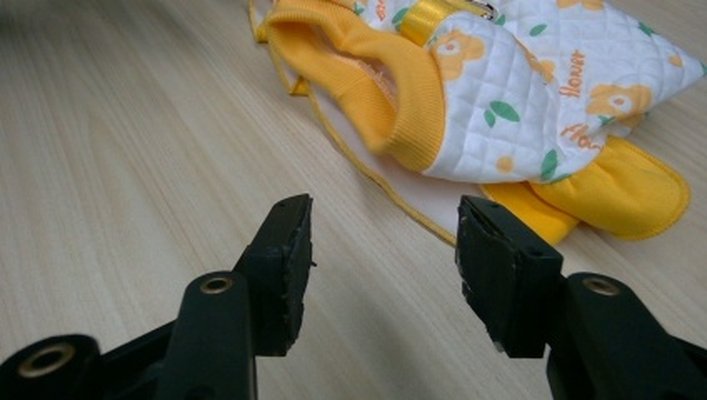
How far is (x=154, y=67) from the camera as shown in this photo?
215mm

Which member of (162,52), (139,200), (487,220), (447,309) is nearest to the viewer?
(487,220)

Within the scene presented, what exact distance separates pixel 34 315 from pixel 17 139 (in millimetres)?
101

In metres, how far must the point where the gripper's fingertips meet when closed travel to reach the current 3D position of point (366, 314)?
0.050

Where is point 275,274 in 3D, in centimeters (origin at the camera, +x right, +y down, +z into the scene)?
(-1.4, 1.4, 6.7)

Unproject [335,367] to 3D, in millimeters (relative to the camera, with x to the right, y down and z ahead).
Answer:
(-6, 62, 134)

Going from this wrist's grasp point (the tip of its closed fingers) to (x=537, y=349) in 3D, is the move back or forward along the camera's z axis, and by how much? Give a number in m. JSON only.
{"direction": "back", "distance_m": 0.041}

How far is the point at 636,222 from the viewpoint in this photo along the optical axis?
14.6cm

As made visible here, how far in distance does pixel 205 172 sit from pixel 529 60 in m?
0.162

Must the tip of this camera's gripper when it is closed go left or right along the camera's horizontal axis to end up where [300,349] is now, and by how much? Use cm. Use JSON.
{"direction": "left", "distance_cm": 2.8}

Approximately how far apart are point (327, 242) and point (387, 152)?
0.154ft

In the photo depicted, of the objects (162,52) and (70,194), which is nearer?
(70,194)

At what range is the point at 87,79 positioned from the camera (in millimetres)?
209

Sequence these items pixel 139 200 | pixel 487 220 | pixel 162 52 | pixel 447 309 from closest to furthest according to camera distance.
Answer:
1. pixel 487 220
2. pixel 447 309
3. pixel 139 200
4. pixel 162 52

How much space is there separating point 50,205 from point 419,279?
0.172 m

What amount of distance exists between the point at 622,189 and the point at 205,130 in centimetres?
19.6

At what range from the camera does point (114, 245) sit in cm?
15.8

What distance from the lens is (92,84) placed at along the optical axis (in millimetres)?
207

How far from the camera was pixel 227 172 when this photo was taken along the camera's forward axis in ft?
0.582

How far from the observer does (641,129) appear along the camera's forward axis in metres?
0.194

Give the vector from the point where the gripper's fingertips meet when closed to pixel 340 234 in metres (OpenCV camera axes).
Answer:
(-0.014, 0.009, 0.049)

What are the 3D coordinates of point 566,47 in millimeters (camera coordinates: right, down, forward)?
(107, -77, 181)

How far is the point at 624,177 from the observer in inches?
5.88

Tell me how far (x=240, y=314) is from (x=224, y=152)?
0.141 metres

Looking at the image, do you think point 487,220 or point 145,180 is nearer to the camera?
point 487,220

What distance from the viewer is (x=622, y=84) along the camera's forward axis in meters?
0.163

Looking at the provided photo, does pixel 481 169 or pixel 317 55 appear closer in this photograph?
pixel 481 169
